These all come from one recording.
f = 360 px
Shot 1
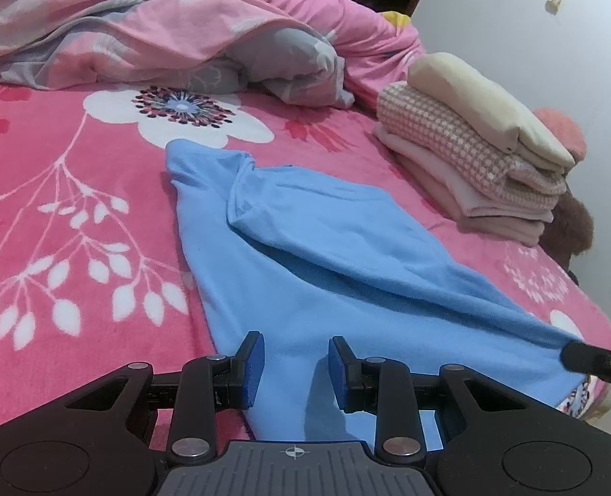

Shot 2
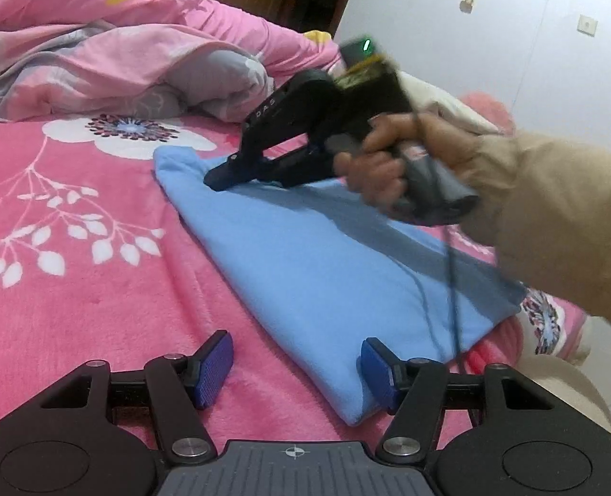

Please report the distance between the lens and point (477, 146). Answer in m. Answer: ~0.260 metres
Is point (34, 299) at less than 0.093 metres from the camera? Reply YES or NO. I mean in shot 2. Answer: NO
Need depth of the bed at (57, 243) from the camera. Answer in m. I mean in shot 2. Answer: ~0.174 metres
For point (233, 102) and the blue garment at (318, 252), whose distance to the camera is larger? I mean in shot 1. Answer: point (233, 102)
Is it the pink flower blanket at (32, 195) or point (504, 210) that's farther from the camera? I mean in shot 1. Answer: point (504, 210)
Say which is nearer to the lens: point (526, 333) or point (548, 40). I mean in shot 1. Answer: point (526, 333)
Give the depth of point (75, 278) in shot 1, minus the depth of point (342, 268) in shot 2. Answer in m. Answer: -0.072 metres
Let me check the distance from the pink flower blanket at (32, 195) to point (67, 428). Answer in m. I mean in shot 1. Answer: ~0.220 metres
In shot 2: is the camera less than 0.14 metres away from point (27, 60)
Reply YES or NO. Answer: NO
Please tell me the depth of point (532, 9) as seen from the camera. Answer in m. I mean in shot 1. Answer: ~1.174 metres
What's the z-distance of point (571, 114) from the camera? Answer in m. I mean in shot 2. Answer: ~1.097 metres
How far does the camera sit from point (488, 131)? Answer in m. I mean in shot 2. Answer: ~0.559 metres
